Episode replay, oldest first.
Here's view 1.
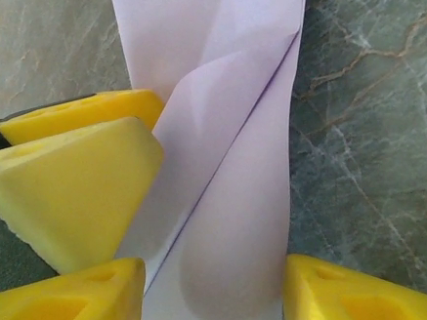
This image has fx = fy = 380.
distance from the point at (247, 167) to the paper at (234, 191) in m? Approximately 0.008m
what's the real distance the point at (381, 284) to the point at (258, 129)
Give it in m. Approximately 0.050m
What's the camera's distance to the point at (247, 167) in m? Approximately 0.110m
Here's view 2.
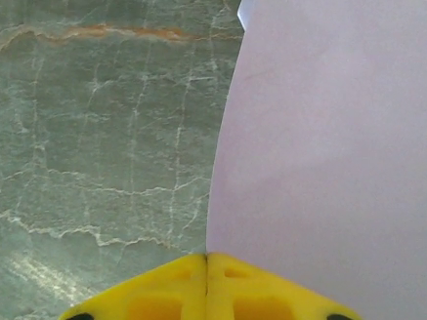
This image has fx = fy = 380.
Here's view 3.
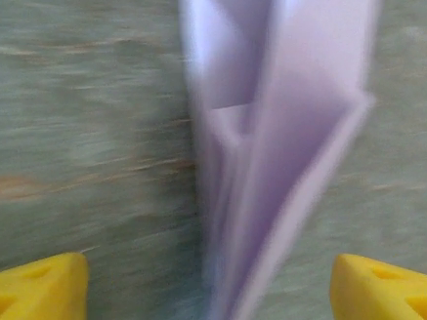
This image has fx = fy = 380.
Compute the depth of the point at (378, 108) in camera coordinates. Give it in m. Approximately 0.196m
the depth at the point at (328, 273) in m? Approximately 0.169m
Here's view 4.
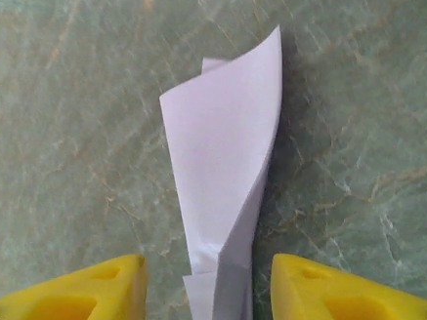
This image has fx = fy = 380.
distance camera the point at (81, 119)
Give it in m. Approximately 0.320m
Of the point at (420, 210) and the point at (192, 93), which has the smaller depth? The point at (420, 210)
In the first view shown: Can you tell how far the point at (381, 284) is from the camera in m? Approximately 0.077m
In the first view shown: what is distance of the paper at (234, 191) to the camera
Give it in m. Approximately 0.113m
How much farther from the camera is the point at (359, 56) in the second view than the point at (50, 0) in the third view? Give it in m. 0.044m
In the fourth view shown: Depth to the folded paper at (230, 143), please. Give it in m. Approximately 0.186m
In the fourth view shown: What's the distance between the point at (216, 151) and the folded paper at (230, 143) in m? Approximately 0.010m
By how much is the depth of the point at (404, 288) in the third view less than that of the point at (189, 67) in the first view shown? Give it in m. 0.057m
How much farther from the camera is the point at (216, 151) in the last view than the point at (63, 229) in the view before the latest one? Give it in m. 0.095m
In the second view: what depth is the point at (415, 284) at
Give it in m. Approximately 0.127m
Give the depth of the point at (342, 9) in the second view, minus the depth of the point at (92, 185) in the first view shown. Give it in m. 0.053m
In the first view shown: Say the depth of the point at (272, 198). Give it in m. Approximately 0.108m
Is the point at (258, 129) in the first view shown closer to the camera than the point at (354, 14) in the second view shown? Yep
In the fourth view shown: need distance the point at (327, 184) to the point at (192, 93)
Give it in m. Approximately 0.086m
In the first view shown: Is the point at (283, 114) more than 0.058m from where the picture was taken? Yep
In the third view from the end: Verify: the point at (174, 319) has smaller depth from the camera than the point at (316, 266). Yep
